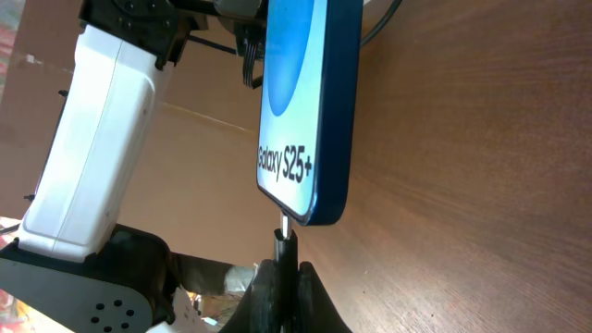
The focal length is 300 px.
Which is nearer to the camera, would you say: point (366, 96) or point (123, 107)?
point (123, 107)

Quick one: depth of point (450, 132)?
37.9 cm

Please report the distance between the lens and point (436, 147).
39.6 cm

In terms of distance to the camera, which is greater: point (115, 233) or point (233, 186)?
point (233, 186)

